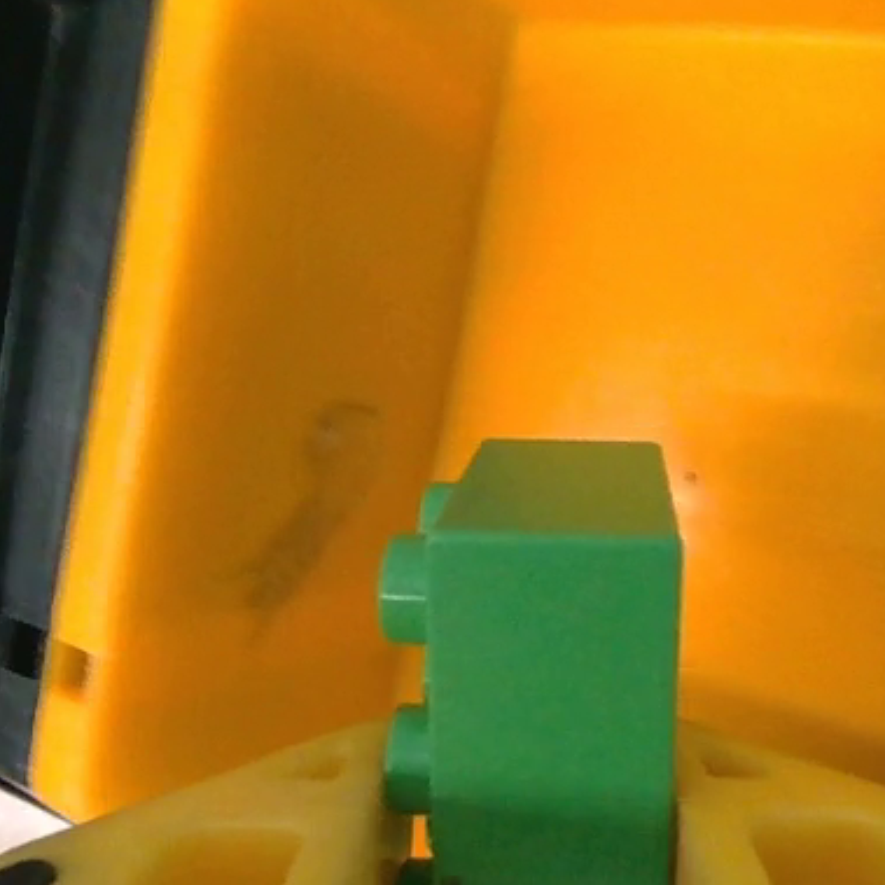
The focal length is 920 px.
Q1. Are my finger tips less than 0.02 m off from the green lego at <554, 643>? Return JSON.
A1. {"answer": false}

